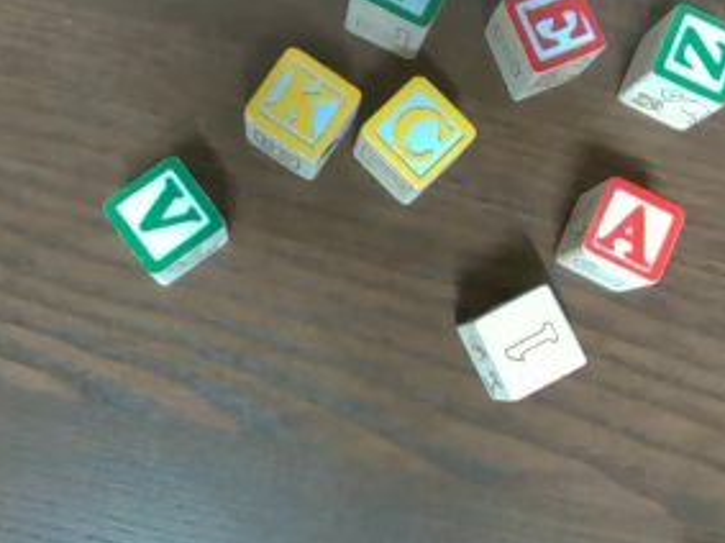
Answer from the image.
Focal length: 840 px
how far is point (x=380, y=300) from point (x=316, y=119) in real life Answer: 7 cm
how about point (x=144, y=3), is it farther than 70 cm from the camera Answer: nope
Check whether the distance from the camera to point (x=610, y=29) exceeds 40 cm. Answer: nope
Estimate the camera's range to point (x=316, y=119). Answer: 28 cm
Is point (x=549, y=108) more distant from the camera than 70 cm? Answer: nope
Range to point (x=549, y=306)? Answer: 28 cm
